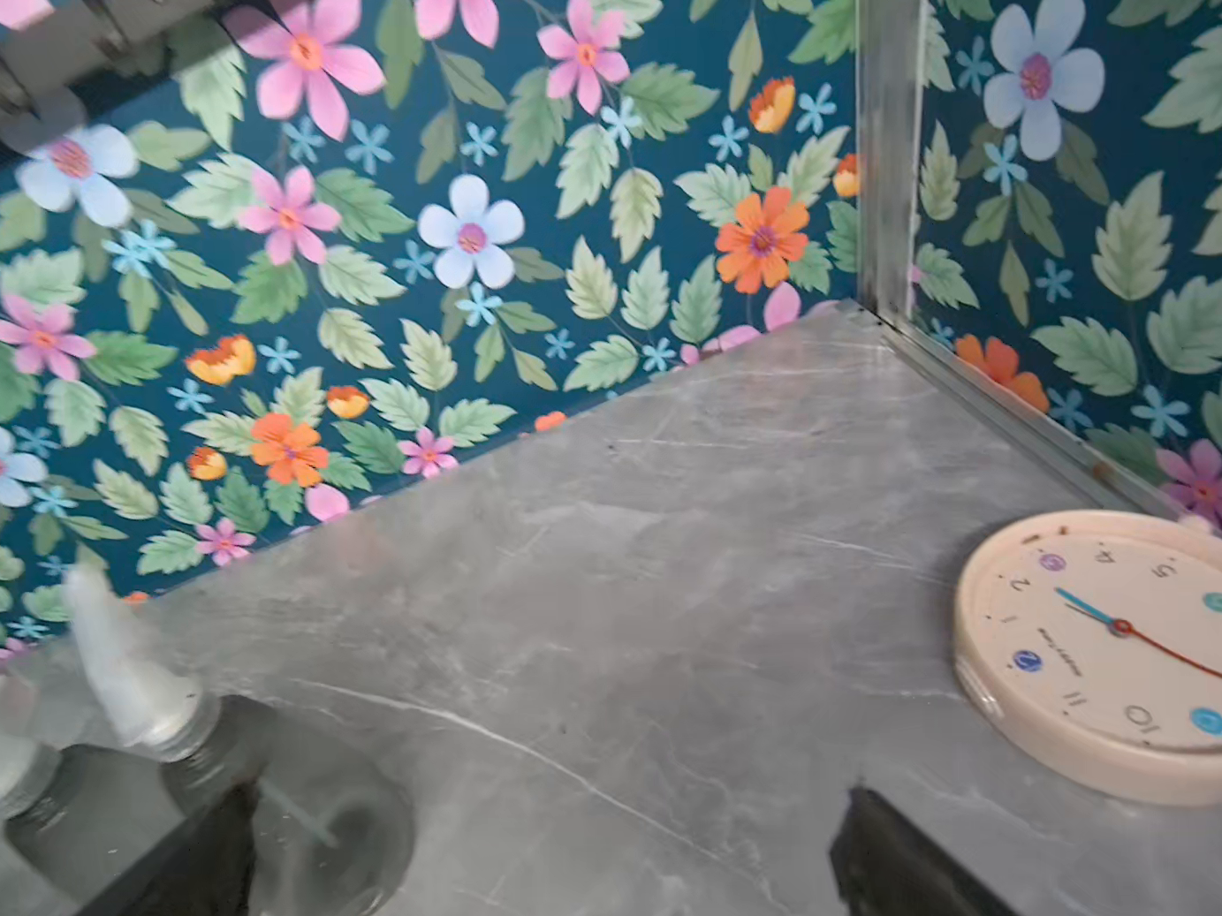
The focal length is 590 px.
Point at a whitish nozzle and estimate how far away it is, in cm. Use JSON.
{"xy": [148, 700], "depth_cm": 24.7}
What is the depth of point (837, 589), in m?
0.364
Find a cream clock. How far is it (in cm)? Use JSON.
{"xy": [1149, 660], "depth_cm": 25.0}
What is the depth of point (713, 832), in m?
0.300
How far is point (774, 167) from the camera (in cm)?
48.3
